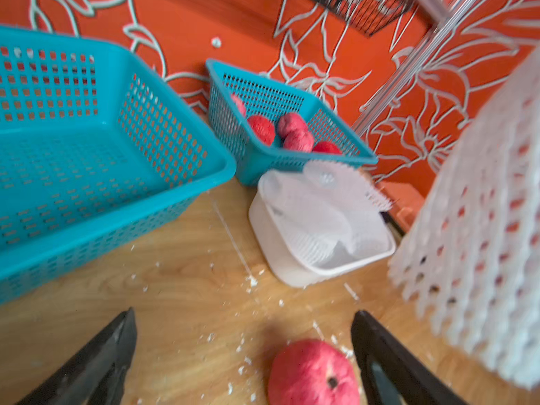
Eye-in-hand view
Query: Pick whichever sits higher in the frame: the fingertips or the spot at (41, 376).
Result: the fingertips
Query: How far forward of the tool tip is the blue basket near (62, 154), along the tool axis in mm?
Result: 223 mm
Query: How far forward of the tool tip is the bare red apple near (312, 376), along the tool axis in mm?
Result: 42 mm
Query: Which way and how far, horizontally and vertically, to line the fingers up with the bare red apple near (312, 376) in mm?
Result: 53 mm right and 122 mm down
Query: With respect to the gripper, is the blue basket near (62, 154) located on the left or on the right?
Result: left
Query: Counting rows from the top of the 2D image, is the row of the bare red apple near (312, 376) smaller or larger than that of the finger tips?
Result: larger
